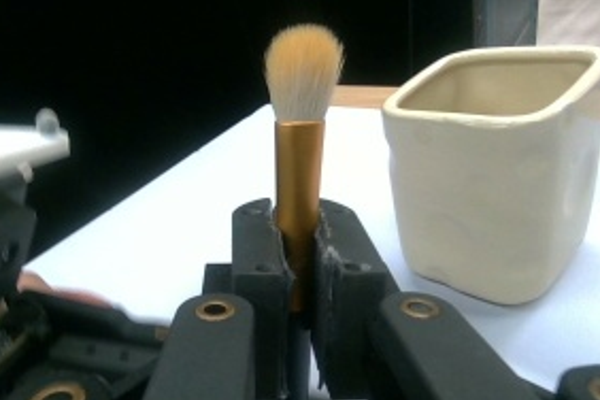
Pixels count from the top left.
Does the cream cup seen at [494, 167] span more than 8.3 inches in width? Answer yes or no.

No

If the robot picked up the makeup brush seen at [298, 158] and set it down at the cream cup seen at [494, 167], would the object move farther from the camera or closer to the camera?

Farther

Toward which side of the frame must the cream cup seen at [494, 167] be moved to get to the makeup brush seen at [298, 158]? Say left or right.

Left

